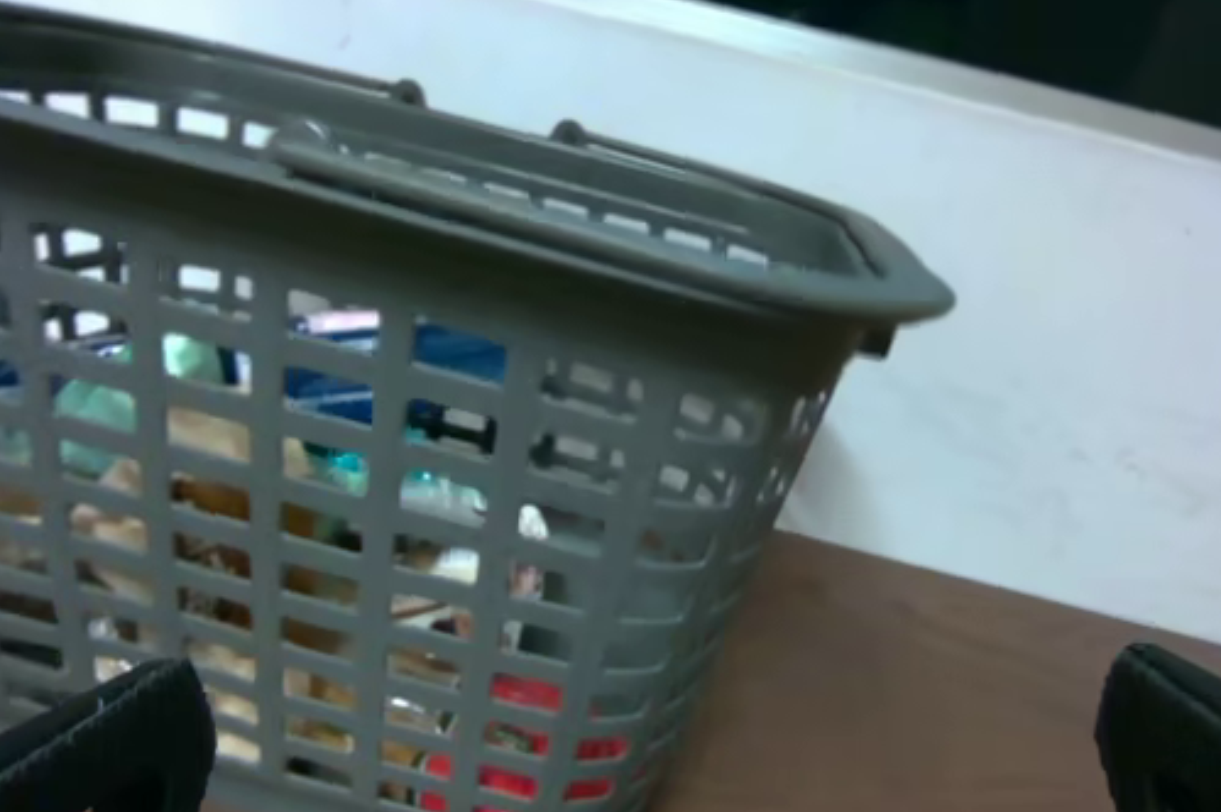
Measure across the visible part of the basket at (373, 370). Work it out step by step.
Physical span ≈ 35.2 cm
Edge pixels: (257, 807), (436, 113)
Apparent span = √((436 − 257)² + (807 − 113)²) = 717 px
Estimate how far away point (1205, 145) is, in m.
0.545
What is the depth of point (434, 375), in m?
0.216
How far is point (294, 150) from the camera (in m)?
0.182
